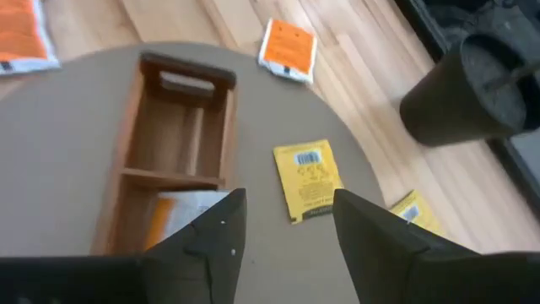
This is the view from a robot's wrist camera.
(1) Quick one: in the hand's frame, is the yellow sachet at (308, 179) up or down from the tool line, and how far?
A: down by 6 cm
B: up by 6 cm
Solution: A
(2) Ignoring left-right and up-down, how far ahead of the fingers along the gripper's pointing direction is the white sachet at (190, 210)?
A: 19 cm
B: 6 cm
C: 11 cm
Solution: B
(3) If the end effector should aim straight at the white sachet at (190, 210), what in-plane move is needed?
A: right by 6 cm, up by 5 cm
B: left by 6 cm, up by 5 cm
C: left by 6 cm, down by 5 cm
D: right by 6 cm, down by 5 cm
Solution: C
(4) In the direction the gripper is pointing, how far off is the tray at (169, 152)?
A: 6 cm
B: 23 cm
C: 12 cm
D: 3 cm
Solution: C
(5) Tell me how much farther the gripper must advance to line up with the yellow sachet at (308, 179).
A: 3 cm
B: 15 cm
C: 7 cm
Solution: B
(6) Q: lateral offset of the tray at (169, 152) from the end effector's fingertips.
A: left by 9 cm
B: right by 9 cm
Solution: A
